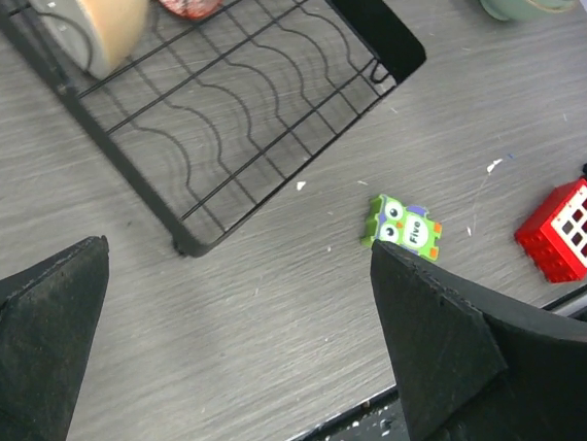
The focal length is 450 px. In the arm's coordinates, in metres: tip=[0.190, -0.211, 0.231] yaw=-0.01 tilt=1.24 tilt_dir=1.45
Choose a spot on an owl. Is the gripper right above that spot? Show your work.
Owl: pixel (399, 225)
Going straight down, the gripper lands at: (159, 312)
Offset right in the image ≈ 0.208 m
Offset up in the image ≈ 0.080 m
Image right, in the arm's axes = (cos(yaw), sin(yaw)) = (cos(-0.01), sin(-0.01)) = (1.000, -0.010)
Image up, in the arm's axes = (-sin(yaw), cos(yaw)) = (0.010, 1.000)
Move = offset right × image right + offset up × image up = 0.208 × (1.000, -0.010) + 0.080 × (0.010, 1.000) = (0.209, 0.078) m
New position = tip + move = (0.190, -0.211) + (0.209, 0.078) = (0.399, -0.133) m
Distance to move = √(0.209² + 0.078²) = 0.223 m
Lined up (within 0.02 m)? 0.223 ≥ 0.02, so no
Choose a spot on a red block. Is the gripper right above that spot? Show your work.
Red block: pixel (568, 230)
Going straight down, the gripper lands at: (159, 312)
Offset right in the image ≈ 0.394 m
Offset up in the image ≈ 0.084 m
Image right, in the arm's axes = (cos(yaw), sin(yaw)) = (cos(-0.01), sin(-0.01)) = (1.000, -0.010)
Image up, in the arm's axes = (-sin(yaw), cos(yaw)) = (0.010, 1.000)
Move = offset right × image right + offset up × image up = 0.394 × (1.000, -0.010) + 0.084 × (0.010, 1.000) = (0.395, 0.080) m
New position = tip + move = (0.190, -0.211) + (0.395, 0.080) = (0.585, -0.131) m
Distance to move = √(0.395² + 0.080²) = 0.403 m
Lined up (within 0.02 m)? 0.403 ≥ 0.02, so no
